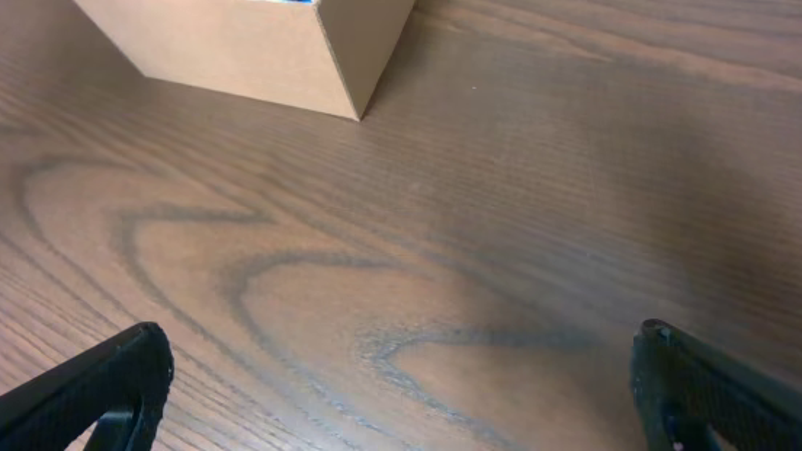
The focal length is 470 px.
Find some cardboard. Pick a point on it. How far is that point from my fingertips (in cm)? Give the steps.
Where the fingertips would meet: pixel (395, 360), depth ≈ 9.5 cm
Cardboard: pixel (292, 53), depth ≈ 27.6 cm
Ahead = object depth − fingertip depth = 27.6 − 9.5 = 18.1 cm
Right of the fingertips ≈ -6.1 cm
Down from the fingertips ≈ -11.3 cm
Total distance = √(ahead² + right² + down²) = √(18.1² + (-6.1)² + (-11.3)²) = 22.2 cm
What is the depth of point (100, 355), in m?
0.08
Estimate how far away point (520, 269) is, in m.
0.26
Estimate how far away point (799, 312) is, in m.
0.23
